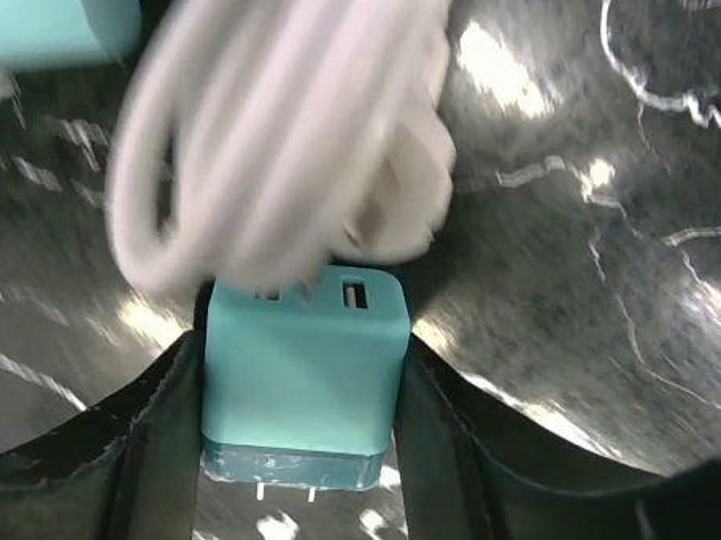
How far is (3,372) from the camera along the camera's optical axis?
15.4 cm

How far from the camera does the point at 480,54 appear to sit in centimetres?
11.9

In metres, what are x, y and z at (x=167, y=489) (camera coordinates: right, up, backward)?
(-0.032, -0.036, -0.100)

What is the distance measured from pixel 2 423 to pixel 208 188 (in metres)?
0.121

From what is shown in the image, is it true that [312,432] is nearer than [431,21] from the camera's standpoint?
No

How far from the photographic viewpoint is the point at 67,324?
0.147 m

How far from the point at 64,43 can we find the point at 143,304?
0.069 m

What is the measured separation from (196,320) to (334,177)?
0.244 ft

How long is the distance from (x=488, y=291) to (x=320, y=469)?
55 mm

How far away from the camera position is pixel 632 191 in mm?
135

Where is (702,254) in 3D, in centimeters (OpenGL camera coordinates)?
(7.5, 0.3, -14.3)

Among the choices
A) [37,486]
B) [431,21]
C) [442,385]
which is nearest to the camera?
[37,486]

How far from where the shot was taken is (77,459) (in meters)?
0.074

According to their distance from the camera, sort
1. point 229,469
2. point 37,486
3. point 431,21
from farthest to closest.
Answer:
point 229,469 > point 431,21 > point 37,486

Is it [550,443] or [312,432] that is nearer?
[550,443]

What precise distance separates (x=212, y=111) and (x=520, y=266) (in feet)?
0.267

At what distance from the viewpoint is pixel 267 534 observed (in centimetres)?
18.9

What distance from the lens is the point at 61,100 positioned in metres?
0.120

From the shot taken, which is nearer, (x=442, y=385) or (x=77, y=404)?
(x=442, y=385)

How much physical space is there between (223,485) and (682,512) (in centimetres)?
15.6

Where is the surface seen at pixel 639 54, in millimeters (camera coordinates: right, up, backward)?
(52, 40, -120)

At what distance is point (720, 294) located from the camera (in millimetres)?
149

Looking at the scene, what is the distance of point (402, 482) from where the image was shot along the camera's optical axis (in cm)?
13.1
